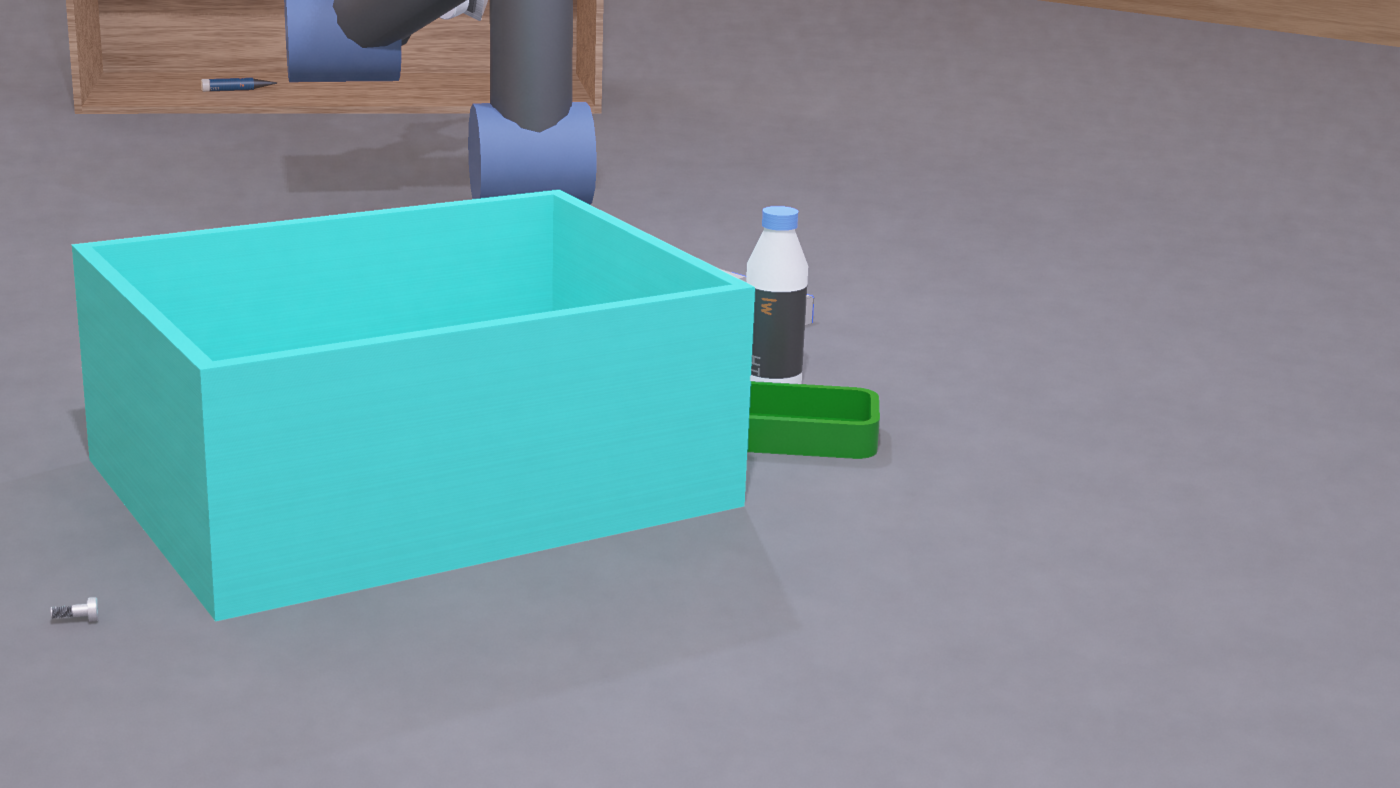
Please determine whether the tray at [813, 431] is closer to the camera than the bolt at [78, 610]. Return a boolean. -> False
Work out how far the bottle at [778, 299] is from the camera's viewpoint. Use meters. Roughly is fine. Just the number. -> 1.6
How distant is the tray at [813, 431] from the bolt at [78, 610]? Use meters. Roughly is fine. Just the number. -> 0.6
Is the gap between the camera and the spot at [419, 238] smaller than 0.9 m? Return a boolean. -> False
